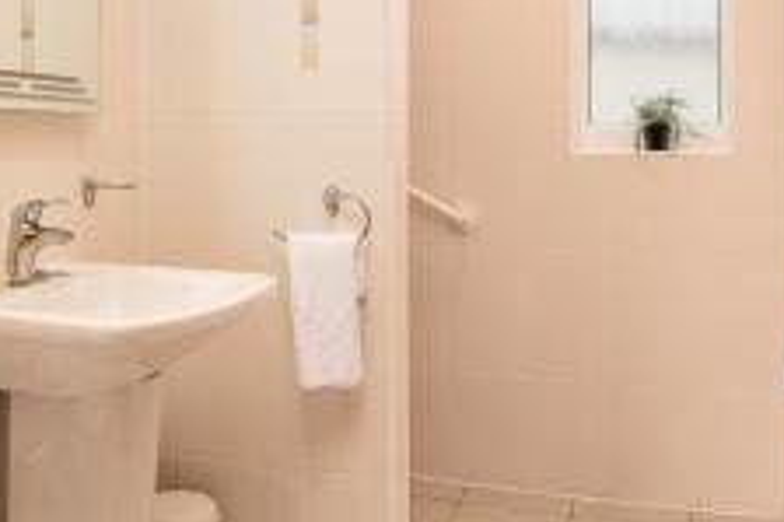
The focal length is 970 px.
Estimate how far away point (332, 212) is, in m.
2.205
